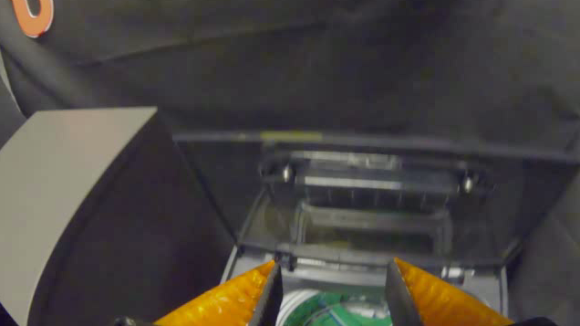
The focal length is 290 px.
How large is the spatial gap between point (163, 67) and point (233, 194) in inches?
19.34

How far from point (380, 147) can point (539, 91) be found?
540mm

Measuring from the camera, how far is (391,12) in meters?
0.429

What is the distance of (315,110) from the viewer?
0.641 m

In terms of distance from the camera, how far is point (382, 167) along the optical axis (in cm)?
18.2

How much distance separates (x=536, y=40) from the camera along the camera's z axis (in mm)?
358

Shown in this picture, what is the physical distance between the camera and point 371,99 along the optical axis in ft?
1.955

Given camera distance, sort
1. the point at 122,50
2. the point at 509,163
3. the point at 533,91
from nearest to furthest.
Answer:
1. the point at 509,163
2. the point at 533,91
3. the point at 122,50

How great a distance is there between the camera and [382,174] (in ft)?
0.606

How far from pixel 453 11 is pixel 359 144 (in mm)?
437

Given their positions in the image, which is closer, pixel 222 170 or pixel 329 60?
pixel 222 170

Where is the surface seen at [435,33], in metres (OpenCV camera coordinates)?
(0.257, -0.274, 0.440)

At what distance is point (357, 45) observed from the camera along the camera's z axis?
497mm

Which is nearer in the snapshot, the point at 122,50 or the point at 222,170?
the point at 222,170

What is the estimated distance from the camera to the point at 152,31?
506 mm

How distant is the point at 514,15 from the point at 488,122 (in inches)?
11.50

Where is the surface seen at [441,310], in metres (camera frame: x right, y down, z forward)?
(0.056, 0.068, 0.091)
